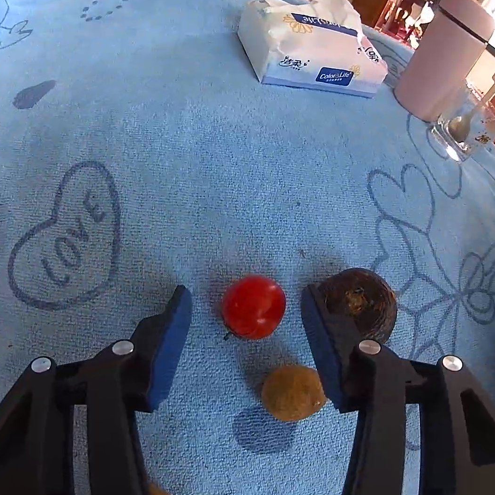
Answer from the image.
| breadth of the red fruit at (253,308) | 2.6 cm |
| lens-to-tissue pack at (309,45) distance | 19.3 cm |
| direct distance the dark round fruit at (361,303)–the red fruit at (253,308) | 5.0 cm |
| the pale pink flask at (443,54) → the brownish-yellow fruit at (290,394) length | 31.1 cm |
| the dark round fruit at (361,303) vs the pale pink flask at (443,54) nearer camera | The dark round fruit |
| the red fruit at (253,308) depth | 11.0 cm |
